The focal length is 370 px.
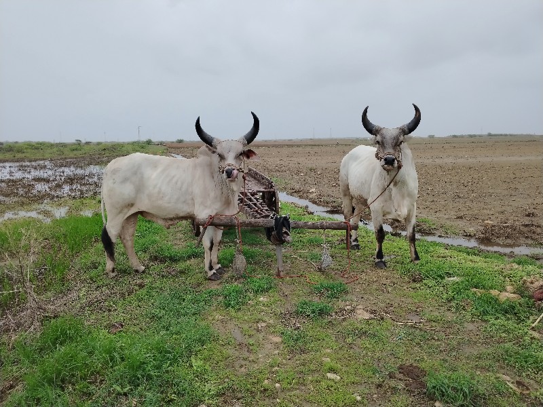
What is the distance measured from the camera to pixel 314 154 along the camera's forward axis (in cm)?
3644

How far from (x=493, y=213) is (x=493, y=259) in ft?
13.7

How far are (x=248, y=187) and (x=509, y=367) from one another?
6.17m

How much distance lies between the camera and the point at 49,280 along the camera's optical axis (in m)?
6.05

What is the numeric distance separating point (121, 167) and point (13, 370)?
3.06m

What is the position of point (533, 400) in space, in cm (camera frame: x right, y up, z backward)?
(221, -166, -314)

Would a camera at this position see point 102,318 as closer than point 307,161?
Yes

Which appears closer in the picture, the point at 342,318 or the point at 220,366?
the point at 220,366

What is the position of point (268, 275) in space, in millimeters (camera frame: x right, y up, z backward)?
(-48, -1132, -5848)

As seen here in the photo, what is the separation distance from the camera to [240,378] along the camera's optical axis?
346 cm

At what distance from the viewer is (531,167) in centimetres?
1912

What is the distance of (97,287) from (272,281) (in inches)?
105

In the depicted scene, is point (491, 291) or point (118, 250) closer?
point (491, 291)

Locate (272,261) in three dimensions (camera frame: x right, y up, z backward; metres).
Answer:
(0.02, -1.02, -6.59)

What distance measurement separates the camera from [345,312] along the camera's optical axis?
4676mm

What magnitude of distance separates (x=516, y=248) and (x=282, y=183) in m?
11.4

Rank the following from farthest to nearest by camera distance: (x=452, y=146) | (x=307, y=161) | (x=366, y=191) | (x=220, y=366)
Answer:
(x=452, y=146), (x=307, y=161), (x=366, y=191), (x=220, y=366)

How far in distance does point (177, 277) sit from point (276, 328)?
2.35 metres

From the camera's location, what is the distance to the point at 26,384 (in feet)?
11.5

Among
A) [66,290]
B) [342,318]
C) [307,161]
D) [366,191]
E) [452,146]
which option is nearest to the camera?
[342,318]

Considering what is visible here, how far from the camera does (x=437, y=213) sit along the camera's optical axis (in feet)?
34.6

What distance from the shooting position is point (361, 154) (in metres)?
7.64

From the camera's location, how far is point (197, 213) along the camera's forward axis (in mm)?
5828
